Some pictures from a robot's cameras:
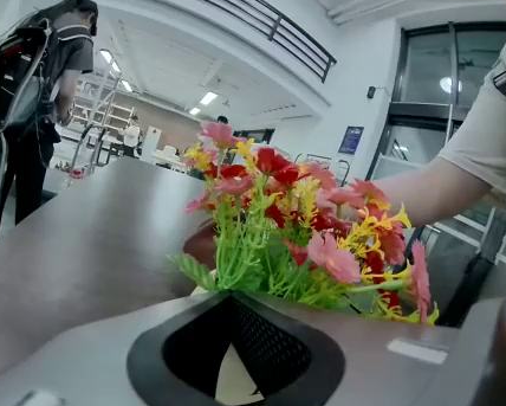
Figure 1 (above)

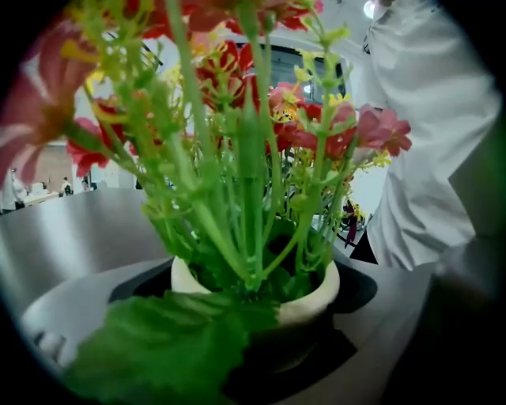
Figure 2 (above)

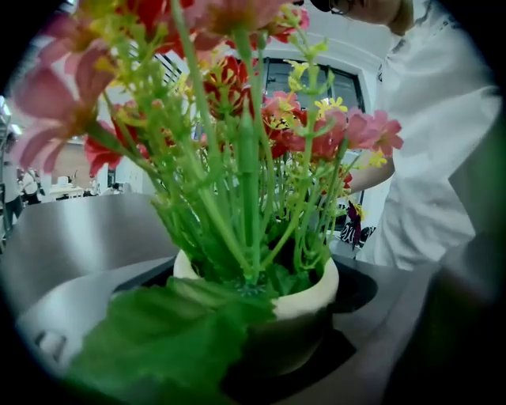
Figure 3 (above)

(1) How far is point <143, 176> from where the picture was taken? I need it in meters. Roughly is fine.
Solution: 2.2
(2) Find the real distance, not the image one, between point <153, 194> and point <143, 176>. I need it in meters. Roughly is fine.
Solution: 0.5
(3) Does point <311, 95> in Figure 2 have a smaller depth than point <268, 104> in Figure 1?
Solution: yes
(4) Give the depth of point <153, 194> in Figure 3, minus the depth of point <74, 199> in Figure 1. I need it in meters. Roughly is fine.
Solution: 2.2
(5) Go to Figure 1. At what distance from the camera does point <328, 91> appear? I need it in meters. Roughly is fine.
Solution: 2.9
